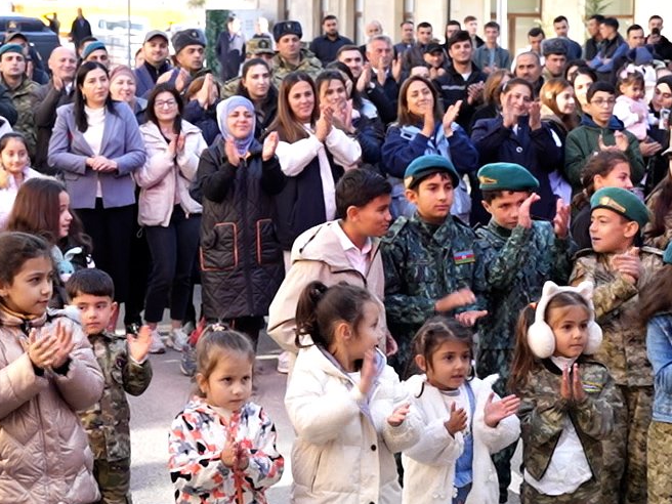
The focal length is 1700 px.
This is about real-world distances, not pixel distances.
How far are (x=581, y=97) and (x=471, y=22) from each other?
71.1 ft

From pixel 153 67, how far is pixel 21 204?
29.1ft

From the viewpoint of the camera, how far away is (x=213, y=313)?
1047 cm

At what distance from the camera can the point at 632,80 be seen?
13972 mm

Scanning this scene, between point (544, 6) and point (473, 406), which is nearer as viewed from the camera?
point (473, 406)

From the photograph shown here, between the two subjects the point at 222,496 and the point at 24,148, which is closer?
the point at 222,496

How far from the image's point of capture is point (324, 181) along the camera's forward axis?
1051cm

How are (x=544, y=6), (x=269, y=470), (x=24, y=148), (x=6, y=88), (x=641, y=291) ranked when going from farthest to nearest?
1. (x=544, y=6)
2. (x=6, y=88)
3. (x=24, y=148)
4. (x=641, y=291)
5. (x=269, y=470)

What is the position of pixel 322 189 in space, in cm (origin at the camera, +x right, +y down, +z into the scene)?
(-8, -39, 1052)

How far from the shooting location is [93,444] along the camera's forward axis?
22.8ft

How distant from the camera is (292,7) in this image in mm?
45941

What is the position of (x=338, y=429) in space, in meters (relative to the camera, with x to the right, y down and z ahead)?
(0.01, 0.59, 5.60)

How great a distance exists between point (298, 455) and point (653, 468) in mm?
1692

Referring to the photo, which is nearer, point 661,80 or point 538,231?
point 538,231

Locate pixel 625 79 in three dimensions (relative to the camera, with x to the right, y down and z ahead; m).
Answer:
(2.39, -1.42, 14.01)

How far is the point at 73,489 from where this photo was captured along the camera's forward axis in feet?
18.5

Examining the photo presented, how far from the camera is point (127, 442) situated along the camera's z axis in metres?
7.08

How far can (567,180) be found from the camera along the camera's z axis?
39.4 feet

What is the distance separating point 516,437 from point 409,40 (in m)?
19.2

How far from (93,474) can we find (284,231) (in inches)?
158

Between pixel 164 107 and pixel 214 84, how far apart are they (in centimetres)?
197

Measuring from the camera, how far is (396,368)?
7.82 m

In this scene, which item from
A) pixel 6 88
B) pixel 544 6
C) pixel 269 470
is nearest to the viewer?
pixel 269 470
